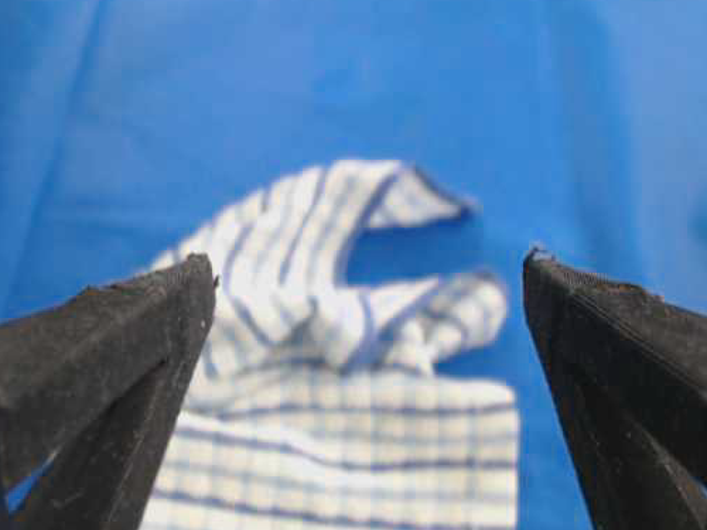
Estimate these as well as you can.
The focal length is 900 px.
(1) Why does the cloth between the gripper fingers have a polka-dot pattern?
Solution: The cloth doesn't have polka dots; it has stripes and a check pattern.
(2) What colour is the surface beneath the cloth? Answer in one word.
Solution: Blue
(3) need distance the towel at (x=342, y=393) to the spot at (x=310, y=26)
Solution: ~25.8 cm
(4) From this vantage point, how far off is the towel at (x=342, y=393)?
Solution: ~38.8 cm
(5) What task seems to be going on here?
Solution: The gripper seems to be handling a crumpled cloth, perhaps to fold or straighten it.
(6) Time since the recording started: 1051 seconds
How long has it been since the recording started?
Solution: 1051 seconds
(7) More than 10 cm between the camera and the spot at (x=529, y=506)?
Solution: yes
(8) Please estimate how far the spot at (x=217, y=434) lies from the spot at (x=68, y=382).
Solution: ~28.2 cm
